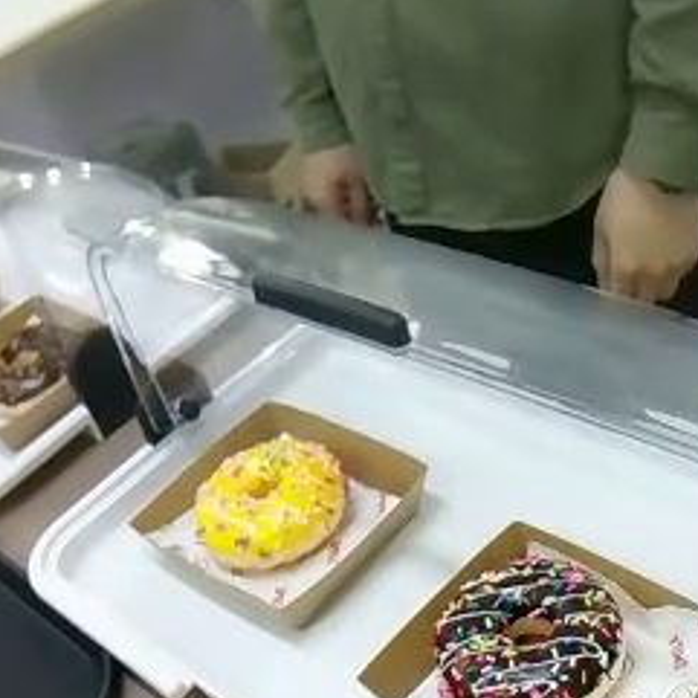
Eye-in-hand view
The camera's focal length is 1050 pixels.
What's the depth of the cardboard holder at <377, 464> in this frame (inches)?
Approximately 24.8 in.

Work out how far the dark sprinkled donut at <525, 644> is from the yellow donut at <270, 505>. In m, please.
Approximately 0.186 m.

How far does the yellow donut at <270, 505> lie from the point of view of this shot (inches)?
Approximately 23.9 in.

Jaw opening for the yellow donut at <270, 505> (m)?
Approximately 0.093 m.

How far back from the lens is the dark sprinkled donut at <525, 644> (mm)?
Approximately 501 mm.

